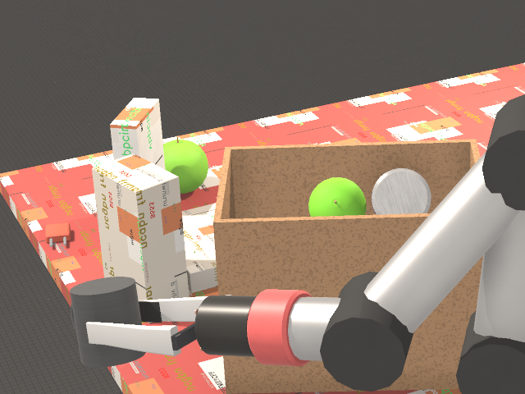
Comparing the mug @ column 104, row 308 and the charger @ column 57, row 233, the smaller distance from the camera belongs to the mug.
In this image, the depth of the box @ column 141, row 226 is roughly 6 feet.
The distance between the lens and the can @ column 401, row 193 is 5 feet.
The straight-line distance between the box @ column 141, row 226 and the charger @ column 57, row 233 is 1 foot.
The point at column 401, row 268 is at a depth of 4 feet.
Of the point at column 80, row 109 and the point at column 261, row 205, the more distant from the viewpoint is the point at column 80, row 109.
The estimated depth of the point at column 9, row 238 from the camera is 11 feet.
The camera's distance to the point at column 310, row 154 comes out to 6 feet.
